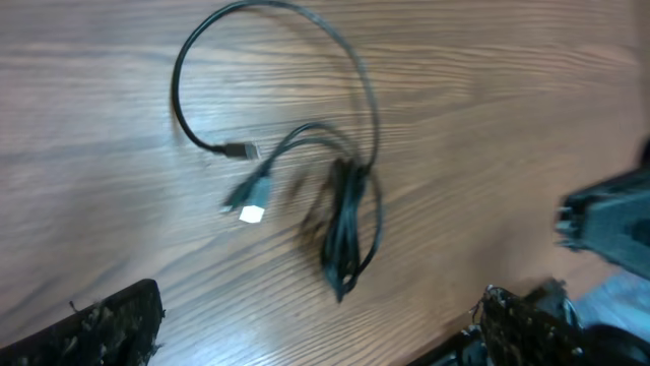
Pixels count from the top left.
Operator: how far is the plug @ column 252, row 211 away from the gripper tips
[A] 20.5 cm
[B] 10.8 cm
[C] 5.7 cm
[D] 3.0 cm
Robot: A
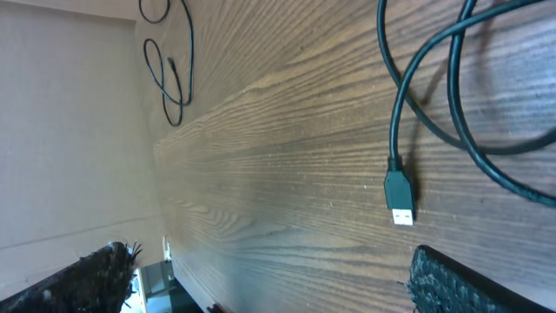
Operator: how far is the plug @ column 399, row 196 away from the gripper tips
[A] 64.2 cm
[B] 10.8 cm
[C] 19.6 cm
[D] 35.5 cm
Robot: B
